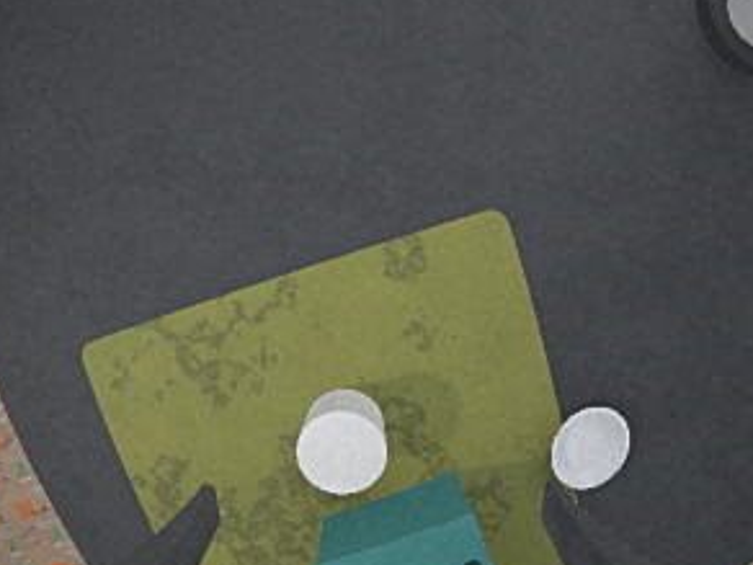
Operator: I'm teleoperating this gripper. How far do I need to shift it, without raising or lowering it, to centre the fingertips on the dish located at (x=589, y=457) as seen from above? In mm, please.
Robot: 166
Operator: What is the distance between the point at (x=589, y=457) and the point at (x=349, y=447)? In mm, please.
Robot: 183
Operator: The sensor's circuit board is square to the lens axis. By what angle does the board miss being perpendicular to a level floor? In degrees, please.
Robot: 87
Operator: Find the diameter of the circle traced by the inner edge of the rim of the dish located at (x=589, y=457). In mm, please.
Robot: 57
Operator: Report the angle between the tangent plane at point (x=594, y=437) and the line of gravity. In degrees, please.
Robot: 90
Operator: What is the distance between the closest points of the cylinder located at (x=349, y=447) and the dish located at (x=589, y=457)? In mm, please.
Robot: 118
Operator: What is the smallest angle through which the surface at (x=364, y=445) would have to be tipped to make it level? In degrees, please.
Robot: 1
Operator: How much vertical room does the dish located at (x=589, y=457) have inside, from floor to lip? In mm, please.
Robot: 10
